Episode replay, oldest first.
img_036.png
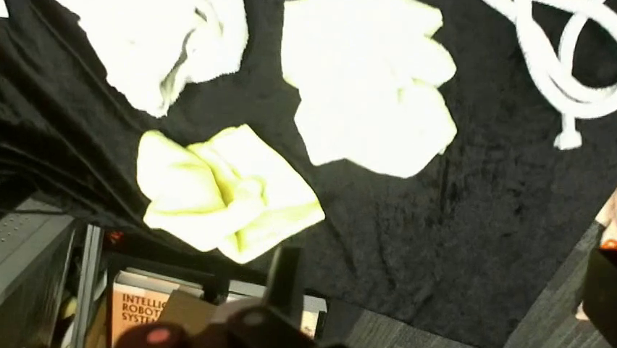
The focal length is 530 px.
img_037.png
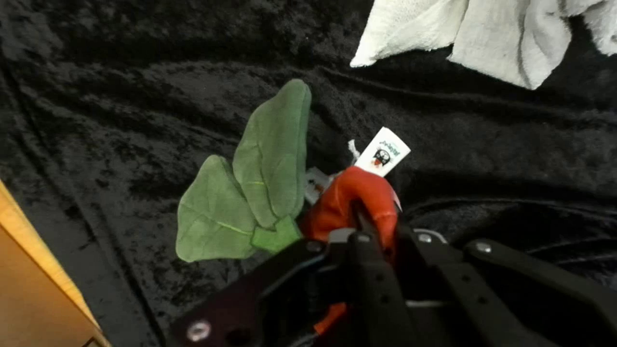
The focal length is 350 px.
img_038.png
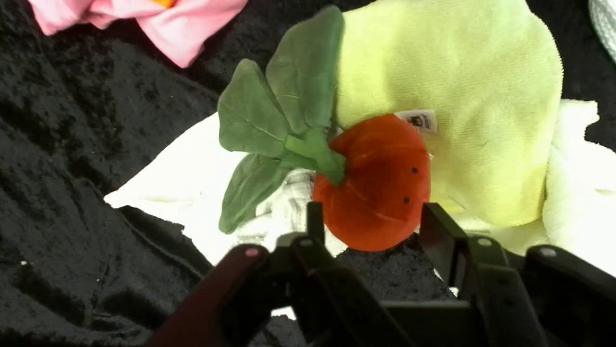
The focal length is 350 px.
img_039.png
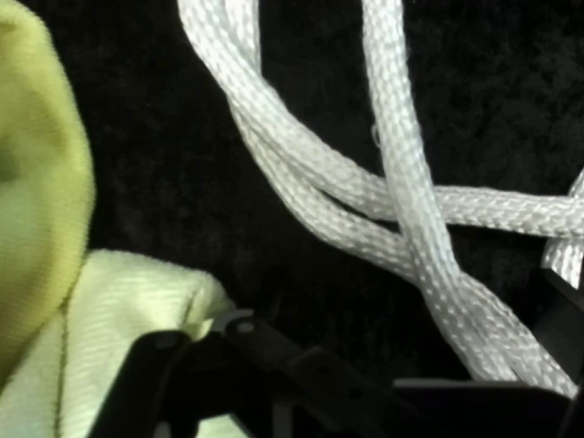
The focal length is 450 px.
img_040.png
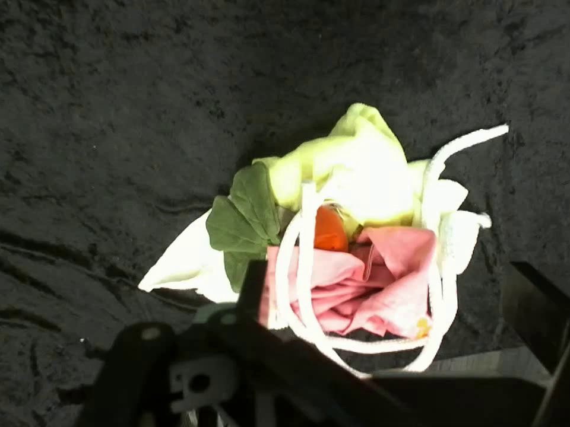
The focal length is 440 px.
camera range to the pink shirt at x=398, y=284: 426 millimetres
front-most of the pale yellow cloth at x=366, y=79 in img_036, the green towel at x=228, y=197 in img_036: The pale yellow cloth
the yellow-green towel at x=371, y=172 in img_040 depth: 451 millimetres
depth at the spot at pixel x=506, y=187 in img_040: 555 millimetres
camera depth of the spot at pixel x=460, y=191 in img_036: 569 millimetres
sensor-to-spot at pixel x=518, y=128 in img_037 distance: 267 millimetres
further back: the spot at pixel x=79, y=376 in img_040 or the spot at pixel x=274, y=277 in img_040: The spot at pixel x=79, y=376 in img_040
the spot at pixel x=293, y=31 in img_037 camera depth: 268 millimetres
